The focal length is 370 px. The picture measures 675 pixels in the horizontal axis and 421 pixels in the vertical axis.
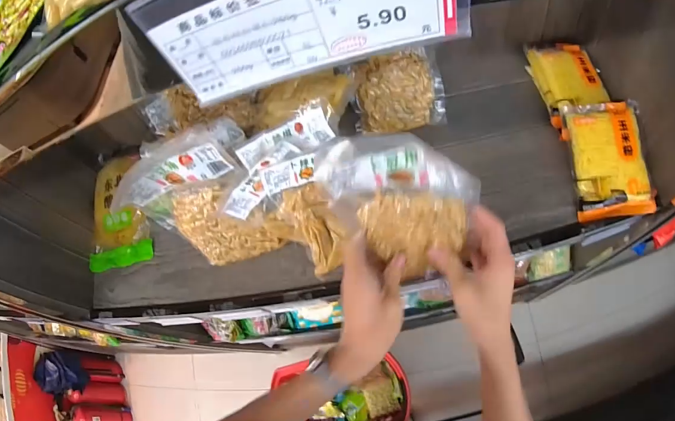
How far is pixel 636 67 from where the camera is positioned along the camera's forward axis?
40.4cm

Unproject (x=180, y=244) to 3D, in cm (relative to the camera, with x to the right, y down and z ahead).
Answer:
(-28.9, 6.7, 63.1)

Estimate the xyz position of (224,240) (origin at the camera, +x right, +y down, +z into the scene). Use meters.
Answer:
(-0.170, 0.046, 0.535)

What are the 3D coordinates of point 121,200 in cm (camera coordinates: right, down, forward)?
(-29.4, -0.7, 43.6)

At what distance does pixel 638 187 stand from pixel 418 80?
392mm

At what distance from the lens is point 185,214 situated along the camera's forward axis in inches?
19.99

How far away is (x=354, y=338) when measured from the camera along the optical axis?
1.204 feet

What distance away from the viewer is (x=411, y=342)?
1.461 meters

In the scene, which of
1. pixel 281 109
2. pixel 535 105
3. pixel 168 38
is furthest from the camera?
pixel 535 105

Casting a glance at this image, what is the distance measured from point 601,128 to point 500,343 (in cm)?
36.8

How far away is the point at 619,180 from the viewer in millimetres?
435

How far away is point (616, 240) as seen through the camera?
0.709m

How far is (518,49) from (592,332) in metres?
1.325

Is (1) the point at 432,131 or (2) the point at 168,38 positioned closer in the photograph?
(2) the point at 168,38

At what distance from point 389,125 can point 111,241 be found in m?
0.612

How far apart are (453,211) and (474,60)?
35.5 cm

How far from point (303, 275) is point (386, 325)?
0.210 meters

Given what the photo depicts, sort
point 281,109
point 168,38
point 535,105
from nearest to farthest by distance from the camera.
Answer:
point 168,38, point 281,109, point 535,105

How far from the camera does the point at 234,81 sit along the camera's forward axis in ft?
0.390

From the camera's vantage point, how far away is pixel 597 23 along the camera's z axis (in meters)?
0.460

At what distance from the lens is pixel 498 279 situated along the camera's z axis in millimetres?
354

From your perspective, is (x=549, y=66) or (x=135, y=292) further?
(x=135, y=292)

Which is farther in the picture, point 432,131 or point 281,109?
point 432,131
